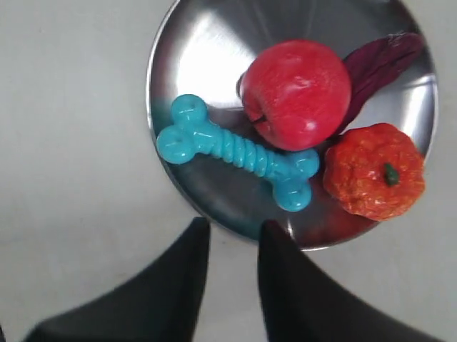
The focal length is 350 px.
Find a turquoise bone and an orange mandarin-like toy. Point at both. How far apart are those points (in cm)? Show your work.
Turquoise bone: pixel (239, 151), depth ≈ 28.6 cm
Orange mandarin-like toy: pixel (375, 171), depth ≈ 28.5 cm
Difference across the image ≈ 11.0 cm
Depth difference = 28.6 - 28.5 = 0.1 cm
Total distance = √(difference across the image² + depth difference²) = √(11.0² + 0.1²) = 11.0 cm
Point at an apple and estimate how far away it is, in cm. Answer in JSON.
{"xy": [296, 92], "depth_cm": 24.3}
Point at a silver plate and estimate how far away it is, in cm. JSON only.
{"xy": [193, 43], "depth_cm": 30.3}
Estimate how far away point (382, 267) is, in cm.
34.9
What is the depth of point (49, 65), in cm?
28.6
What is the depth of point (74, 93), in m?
0.290
